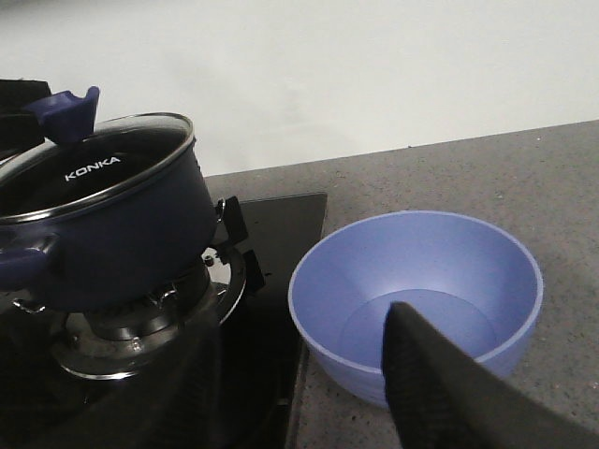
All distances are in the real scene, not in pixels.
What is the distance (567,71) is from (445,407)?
1.985 ft

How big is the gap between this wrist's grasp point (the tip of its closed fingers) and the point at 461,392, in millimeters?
50

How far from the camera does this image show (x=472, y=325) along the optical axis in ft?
1.04

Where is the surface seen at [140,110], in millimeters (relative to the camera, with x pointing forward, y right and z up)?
(616, -217, 139)

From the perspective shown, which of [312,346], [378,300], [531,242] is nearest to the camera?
[312,346]

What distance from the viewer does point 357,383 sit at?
0.25 meters

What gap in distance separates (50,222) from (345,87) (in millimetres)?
400

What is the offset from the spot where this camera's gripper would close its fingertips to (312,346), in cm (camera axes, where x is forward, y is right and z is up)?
(13.5, 0.4, -4.1)

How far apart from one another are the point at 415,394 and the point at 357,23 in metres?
0.53

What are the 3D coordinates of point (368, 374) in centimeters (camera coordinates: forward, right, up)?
(23.0, 3.3, -8.0)

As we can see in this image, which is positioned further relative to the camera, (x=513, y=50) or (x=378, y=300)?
(x=513, y=50)

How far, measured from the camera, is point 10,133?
1.025 feet

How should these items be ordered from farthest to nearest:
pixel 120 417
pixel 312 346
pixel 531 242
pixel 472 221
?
pixel 531 242
pixel 472 221
pixel 312 346
pixel 120 417

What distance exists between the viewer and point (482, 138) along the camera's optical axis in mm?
582

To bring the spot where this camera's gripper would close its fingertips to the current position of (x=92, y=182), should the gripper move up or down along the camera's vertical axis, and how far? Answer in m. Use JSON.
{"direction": "up", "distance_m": 0.054}

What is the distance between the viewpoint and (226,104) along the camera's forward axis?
0.60 metres

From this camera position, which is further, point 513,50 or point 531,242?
point 513,50

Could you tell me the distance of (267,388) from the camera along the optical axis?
1.052 ft

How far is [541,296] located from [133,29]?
534 millimetres

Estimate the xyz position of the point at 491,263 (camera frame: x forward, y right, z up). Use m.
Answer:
(0.311, 0.127, -0.033)

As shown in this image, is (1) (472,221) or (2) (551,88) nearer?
(1) (472,221)

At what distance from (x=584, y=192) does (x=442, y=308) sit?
8.57 inches

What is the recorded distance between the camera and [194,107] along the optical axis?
23.96 inches

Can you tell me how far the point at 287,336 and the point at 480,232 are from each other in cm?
16.3

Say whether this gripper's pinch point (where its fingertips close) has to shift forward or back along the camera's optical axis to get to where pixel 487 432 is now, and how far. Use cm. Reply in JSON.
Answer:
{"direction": "back", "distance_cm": 5.4}

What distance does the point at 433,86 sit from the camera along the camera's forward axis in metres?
0.58

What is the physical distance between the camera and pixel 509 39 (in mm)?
545
